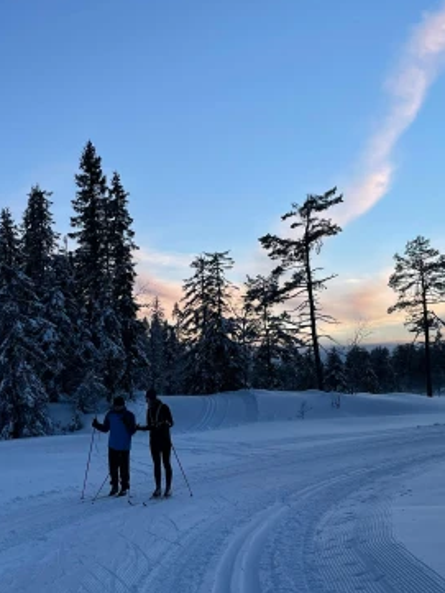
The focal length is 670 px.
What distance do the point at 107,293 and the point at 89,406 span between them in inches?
241

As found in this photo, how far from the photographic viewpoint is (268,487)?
12.4 metres

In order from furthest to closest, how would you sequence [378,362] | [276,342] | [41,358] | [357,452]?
[378,362], [276,342], [41,358], [357,452]

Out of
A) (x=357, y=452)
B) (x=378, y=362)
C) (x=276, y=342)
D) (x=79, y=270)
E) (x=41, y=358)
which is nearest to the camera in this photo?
(x=357, y=452)

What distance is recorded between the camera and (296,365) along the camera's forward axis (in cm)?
5195

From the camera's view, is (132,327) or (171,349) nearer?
(132,327)

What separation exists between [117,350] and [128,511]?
78.2 ft

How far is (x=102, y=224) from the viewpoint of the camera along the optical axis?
38.5 metres

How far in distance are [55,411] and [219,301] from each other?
13807 millimetres

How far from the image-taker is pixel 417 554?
21.3ft

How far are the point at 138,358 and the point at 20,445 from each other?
1610cm

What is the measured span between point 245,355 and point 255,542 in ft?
121

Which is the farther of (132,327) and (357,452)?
(132,327)

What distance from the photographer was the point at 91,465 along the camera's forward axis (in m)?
16.3

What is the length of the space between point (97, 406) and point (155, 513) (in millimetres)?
25407

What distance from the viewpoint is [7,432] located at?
30.1 m

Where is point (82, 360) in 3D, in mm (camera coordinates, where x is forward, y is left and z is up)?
(35429, 7507, -3466)

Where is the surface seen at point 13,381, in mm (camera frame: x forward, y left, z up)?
(29651, 9433, -3887)

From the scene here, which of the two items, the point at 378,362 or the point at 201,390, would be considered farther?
the point at 378,362

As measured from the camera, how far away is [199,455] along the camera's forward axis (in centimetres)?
1842

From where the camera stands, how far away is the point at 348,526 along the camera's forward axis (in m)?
8.44

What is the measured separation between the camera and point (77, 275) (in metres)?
39.6

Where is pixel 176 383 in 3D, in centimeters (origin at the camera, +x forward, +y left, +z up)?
(5182, 365, -679)
